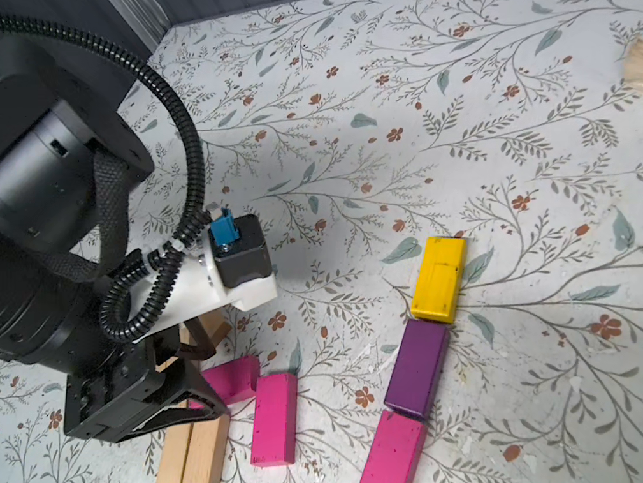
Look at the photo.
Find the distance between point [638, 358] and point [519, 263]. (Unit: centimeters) 9.2 cm.
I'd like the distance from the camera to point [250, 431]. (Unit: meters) 0.330 m.
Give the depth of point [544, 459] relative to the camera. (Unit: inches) 9.3 in.
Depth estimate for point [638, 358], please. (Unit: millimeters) 241 mm.
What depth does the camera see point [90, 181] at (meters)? 0.190 m.
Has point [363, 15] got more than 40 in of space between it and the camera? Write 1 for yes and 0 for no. 0
